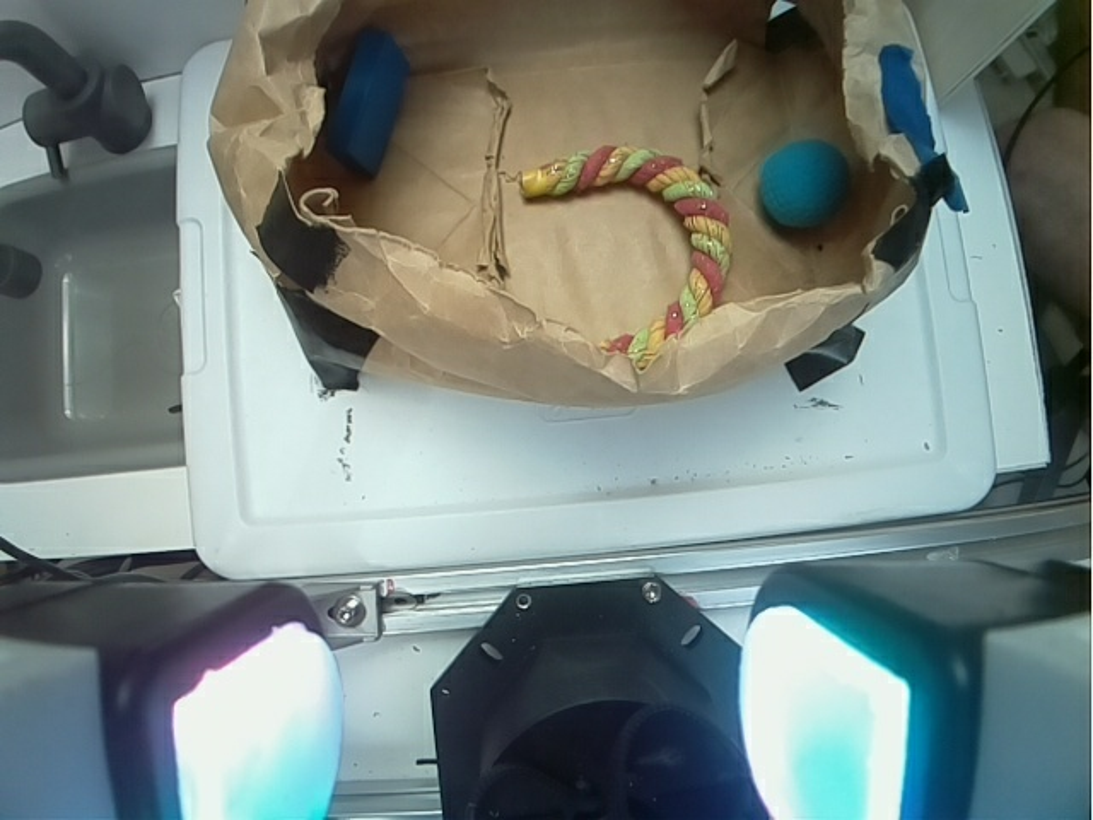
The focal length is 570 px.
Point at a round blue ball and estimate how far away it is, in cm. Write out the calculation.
Position in the image: (806, 175)
Endpoints: (760, 184), (849, 184)
Size in pixels = 849 - 760 = 89 px
Actual size ≈ 3.8 cm
Distance from the camera = focal length * actual size / size in pixels = 570 * 3.8 / 89 = 24.3 cm
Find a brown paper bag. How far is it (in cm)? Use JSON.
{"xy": [490, 291], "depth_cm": 15.3}
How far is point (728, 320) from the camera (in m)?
0.152
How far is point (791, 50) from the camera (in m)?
0.268
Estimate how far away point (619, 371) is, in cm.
15.0
